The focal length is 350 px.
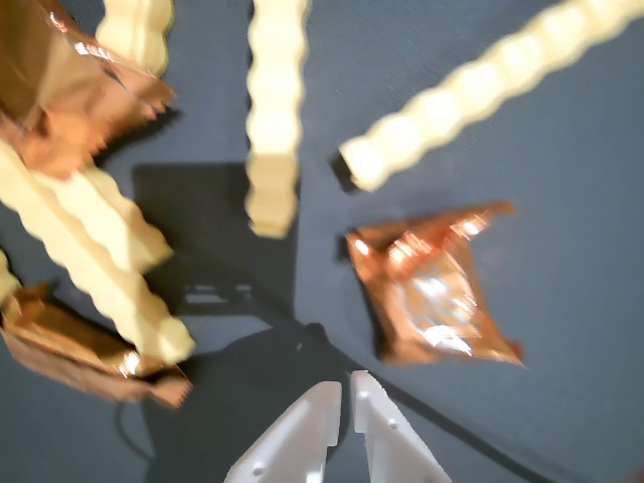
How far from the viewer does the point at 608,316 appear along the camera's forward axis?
118mm

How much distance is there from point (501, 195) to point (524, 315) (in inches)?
1.71

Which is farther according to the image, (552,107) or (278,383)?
(278,383)

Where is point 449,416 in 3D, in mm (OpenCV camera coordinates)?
(61, 60, 139)

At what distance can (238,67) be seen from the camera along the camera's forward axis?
10.5 cm

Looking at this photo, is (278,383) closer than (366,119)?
No

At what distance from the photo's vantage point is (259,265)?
125 millimetres

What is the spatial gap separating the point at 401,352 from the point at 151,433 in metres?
0.114

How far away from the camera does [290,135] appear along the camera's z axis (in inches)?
4.06

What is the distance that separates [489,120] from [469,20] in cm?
2.7

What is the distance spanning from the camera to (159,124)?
0.112m

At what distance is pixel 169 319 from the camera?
12.7 cm

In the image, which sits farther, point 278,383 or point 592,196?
point 278,383

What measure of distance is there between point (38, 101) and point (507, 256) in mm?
142

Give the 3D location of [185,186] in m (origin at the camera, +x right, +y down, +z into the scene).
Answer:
(-0.036, -0.026, 0.118)

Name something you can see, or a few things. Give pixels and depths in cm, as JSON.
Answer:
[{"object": "fry end-on", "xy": [274, 112], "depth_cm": 10.1}, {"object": "foil packet", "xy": [433, 287], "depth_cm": 10.2}]

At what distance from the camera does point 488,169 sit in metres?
0.108

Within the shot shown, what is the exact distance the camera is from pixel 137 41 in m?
0.093
